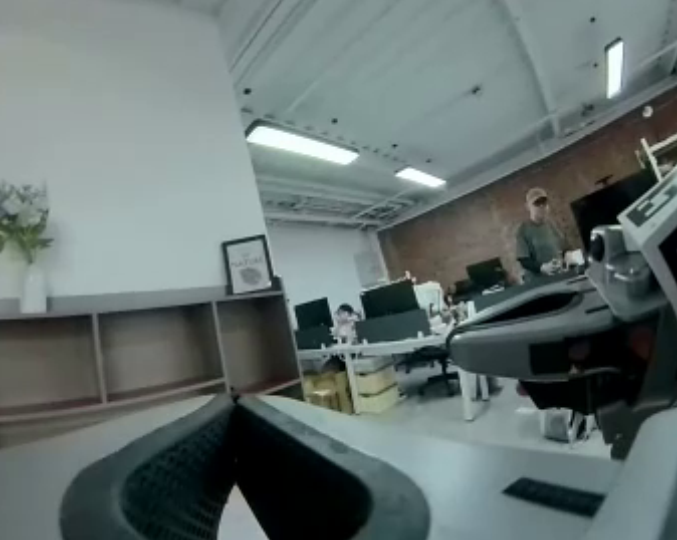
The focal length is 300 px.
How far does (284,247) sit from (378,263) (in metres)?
2.136

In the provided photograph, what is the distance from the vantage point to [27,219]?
1.427 feet

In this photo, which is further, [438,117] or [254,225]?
[438,117]

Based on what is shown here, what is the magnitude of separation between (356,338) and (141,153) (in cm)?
292.7

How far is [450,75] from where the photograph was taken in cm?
277.6

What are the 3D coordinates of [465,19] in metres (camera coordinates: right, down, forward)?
(1.155, -1.919, 2.079)

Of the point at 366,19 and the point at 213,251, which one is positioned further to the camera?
the point at 366,19

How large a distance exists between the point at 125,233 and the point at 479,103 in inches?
156.05

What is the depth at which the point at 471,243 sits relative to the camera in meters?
5.404

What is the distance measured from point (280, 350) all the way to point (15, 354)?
0.792 meters

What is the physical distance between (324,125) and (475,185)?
3.314 m

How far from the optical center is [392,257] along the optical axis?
6.053 m

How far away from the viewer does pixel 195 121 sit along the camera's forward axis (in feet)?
3.470

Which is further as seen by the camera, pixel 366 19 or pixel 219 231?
pixel 366 19

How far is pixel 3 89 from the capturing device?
0.482 metres

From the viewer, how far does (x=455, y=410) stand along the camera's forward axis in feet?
9.585

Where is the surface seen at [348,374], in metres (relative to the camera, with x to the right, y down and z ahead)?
(0.149, 1.196, 3.547)

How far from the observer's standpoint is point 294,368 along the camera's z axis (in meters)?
0.970

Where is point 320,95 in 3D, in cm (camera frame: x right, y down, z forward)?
(-8.5, -155.6, 254.0)

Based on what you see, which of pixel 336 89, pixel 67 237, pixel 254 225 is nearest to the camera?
pixel 67 237

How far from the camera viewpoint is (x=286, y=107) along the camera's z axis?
8.366ft

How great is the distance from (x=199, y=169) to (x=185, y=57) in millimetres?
665

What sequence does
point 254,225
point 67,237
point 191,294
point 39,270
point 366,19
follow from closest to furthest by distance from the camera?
1. point 39,270
2. point 67,237
3. point 191,294
4. point 254,225
5. point 366,19
